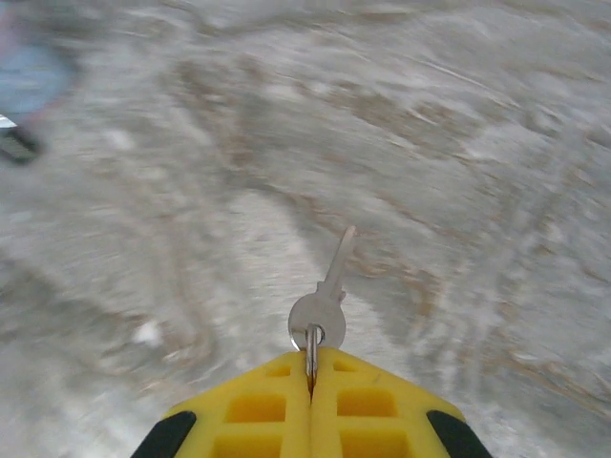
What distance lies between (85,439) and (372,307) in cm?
22.4

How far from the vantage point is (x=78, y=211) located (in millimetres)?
325

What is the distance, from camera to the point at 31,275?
0.315m

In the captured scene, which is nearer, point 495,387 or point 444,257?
point 495,387

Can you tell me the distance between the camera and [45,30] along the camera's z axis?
1.357 feet

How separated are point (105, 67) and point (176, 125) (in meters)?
0.121

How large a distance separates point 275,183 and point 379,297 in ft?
0.384

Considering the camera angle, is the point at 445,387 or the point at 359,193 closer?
the point at 445,387

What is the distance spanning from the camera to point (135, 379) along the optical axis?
0.268 m

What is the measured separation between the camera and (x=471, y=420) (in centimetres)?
21.5

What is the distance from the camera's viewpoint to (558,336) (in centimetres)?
21.9

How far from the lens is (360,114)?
294mm

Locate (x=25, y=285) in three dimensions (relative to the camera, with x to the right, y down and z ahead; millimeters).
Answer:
(-240, 49, 313)

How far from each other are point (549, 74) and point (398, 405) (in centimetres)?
29.7

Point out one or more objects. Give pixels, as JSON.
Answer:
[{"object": "key", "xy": [325, 291]}]

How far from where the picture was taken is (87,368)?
27.8 centimetres

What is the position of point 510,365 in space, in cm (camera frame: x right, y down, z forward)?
(12.1, 8.2, 22.0)
